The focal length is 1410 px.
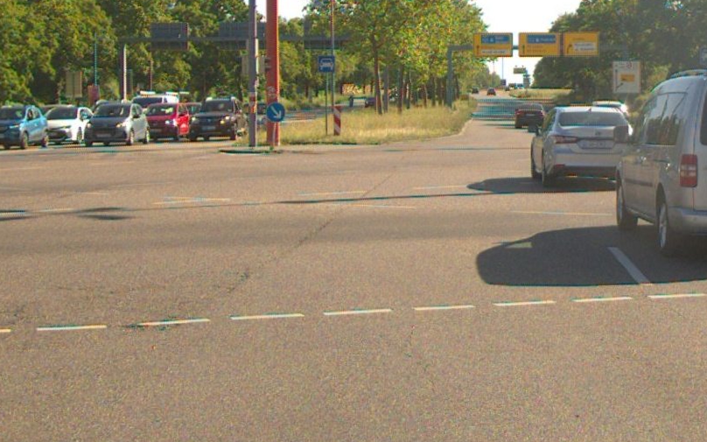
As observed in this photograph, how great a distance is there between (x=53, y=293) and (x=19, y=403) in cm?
432

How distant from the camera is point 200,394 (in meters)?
7.90

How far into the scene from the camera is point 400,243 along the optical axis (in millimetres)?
15622

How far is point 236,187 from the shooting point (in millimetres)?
25761

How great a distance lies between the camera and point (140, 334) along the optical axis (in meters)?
9.88

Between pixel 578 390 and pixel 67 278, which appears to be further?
pixel 67 278

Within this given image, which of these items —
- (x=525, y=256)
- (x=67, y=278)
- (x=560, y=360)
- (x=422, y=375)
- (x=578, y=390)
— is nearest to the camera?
(x=578, y=390)

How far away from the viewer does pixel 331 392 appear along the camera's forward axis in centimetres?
784

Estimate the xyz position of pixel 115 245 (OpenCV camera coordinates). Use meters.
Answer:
(-2.59, 0.24, 15.85)

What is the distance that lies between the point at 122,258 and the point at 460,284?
12.4 ft

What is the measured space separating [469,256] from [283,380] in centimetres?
624

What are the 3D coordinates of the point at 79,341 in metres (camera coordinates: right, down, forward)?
(-1.81, 0.75, 9.71)

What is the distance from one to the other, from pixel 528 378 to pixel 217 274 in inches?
216

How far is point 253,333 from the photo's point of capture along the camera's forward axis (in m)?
9.86

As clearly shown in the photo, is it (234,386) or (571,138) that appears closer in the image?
(234,386)

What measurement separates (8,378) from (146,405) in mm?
1113

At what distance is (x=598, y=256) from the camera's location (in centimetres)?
1428

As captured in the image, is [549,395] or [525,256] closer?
[549,395]

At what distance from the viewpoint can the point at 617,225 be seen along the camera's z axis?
1782 cm

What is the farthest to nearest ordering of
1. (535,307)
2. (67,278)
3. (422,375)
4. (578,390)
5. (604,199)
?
(604,199)
(67,278)
(535,307)
(422,375)
(578,390)

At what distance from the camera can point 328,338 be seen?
9.72m

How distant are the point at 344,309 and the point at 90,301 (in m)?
2.10

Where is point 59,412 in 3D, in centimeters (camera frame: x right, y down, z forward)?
(-147, 92, 743)
